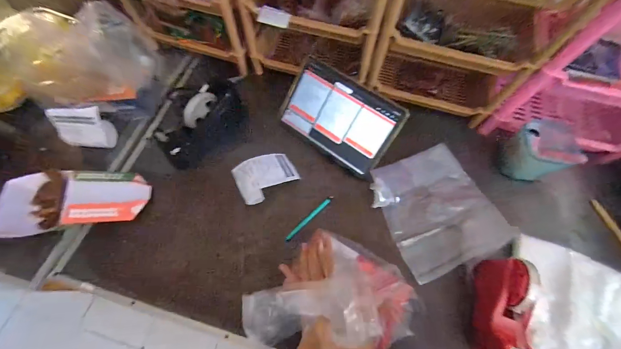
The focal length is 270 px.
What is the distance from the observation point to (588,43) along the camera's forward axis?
1.308ft

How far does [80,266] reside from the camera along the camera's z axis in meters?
0.488

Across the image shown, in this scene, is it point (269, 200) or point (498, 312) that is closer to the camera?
point (498, 312)

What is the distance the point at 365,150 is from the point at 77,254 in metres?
0.592

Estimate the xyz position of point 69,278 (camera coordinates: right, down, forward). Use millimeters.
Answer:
(-438, 190, 484)

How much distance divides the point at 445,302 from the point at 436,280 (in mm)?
40

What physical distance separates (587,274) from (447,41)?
499 millimetres

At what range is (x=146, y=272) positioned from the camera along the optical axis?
51.0 centimetres

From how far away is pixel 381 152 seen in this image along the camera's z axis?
0.549 meters

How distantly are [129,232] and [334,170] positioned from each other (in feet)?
1.419

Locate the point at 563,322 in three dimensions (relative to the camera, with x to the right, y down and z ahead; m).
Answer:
(0.427, 0.249, 0.449)

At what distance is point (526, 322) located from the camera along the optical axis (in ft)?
1.369

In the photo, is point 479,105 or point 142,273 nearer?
point 142,273

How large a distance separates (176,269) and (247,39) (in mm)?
516

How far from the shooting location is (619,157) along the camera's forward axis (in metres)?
0.577

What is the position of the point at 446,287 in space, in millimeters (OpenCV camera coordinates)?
(247, 206, 482)

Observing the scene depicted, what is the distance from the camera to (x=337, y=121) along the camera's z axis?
23.13 inches

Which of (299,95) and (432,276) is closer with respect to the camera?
(432,276)

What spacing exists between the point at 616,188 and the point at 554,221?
18.7 cm

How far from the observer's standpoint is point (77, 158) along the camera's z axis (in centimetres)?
52.9

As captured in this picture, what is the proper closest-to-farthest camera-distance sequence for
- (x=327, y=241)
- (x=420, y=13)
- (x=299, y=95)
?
(x=327, y=241), (x=420, y=13), (x=299, y=95)

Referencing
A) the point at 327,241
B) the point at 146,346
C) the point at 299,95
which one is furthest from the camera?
the point at 146,346

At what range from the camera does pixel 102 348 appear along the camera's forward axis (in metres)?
1.091
